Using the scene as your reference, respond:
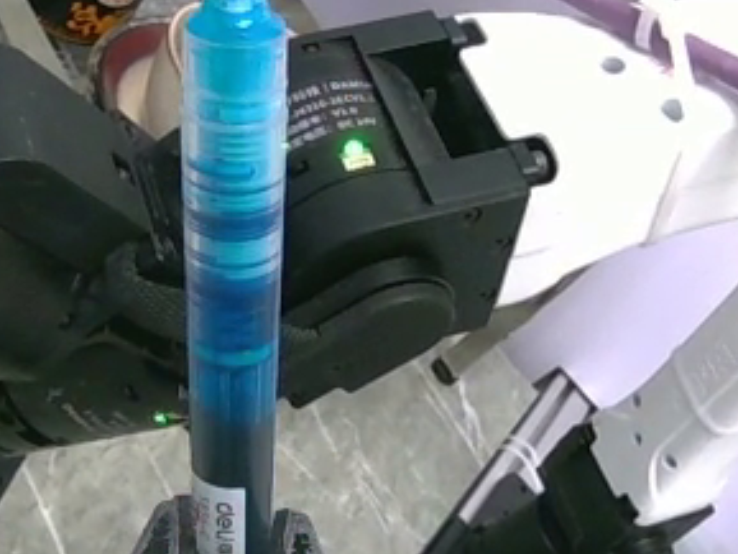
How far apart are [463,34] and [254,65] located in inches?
7.35

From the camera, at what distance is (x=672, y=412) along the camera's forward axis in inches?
19.30

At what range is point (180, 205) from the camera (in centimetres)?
25.3

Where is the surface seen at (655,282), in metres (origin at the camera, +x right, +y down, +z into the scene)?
(0.234, 0.006, 0.850)

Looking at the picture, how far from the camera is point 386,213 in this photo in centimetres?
23.4

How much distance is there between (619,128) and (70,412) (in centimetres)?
15.9

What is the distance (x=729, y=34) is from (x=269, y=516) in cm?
21.3

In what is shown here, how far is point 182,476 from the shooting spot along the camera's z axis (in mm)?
518

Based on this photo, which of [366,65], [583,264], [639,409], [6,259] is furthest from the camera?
[639,409]

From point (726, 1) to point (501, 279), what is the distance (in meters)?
0.098

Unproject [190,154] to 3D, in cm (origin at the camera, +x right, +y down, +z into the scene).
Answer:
(-1.6, -1.1, 9.3)

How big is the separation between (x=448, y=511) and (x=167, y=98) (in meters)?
0.319

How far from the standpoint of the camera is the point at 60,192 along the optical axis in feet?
0.679

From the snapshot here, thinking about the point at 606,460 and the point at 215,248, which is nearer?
the point at 215,248

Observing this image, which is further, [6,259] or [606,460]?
[606,460]

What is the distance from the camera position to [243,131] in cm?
9.1

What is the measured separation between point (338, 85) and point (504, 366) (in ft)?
2.005

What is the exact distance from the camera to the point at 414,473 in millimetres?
661

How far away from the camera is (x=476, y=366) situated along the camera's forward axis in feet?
2.652

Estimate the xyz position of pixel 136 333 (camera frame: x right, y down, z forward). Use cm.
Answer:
(-5.8, 1.4, 24.4)

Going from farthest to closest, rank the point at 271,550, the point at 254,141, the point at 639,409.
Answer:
the point at 639,409 → the point at 271,550 → the point at 254,141

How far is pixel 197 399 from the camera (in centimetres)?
10.5

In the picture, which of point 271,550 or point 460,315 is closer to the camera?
point 271,550
